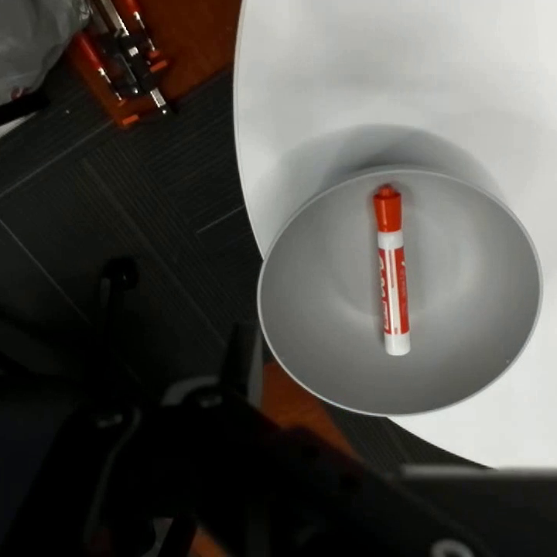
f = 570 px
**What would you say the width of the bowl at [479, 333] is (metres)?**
That'd be about 0.173 metres.

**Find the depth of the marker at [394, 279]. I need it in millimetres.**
Roughly 388 millimetres from the viewpoint.

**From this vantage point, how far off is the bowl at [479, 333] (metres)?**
0.397 metres from the camera.

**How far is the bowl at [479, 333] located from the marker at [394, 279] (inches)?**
Roughly 2.8 inches.

